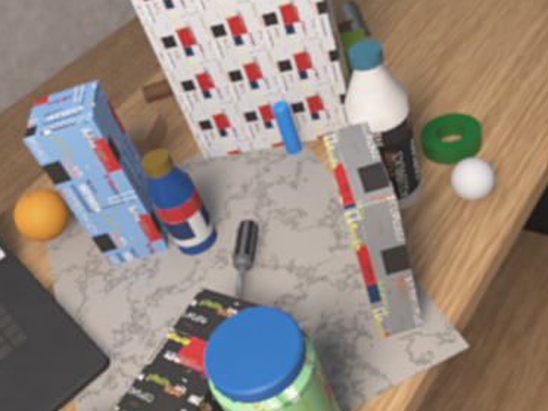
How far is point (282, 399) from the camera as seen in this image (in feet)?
1.363

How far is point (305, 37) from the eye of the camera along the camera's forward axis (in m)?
0.720

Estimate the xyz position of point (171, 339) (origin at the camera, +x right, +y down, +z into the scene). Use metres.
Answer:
(-0.085, 0.111, 0.546)

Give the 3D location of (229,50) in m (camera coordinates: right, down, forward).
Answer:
(-0.050, -0.170, 0.739)

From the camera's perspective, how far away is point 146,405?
0.506 metres

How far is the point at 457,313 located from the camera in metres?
0.585

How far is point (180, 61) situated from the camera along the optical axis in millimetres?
753

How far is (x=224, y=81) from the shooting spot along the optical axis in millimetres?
767

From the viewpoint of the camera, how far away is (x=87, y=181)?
2.209 feet

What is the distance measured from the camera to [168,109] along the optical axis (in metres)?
0.967
